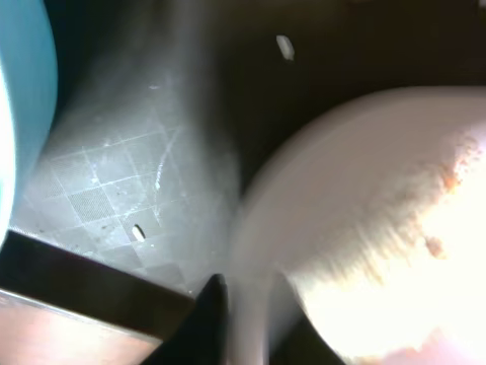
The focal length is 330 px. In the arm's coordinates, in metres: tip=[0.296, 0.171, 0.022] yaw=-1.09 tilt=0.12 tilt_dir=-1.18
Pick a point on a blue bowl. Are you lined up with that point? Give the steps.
Blue bowl: pixel (13, 99)
Going straight down, the gripper lands at: (231, 240)
Error right in the picture ~ -0.037 m
Error up in the picture ~ 0.061 m
Picture right, in the arm's axes = (cos(yaw), sin(yaw)) = (cos(-1.09), sin(-1.09)) = (0.462, -0.887)
Picture up, in the arm's axes = (-sin(yaw), cos(yaw)) = (0.887, 0.462)
Move = error right * picture right + error up * picture up = -0.037 * (0.462, -0.887) + 0.061 * (0.887, 0.462) = (0.037, 0.061) m
Target = tip + move = (0.296, 0.171) + (0.037, 0.061) = (0.333, 0.232) m
Length of the move = sqrt(0.037**2 + 0.061**2) = 0.071 m
Lined up (within 0.02 m)? 0.071 >= 0.02, so no
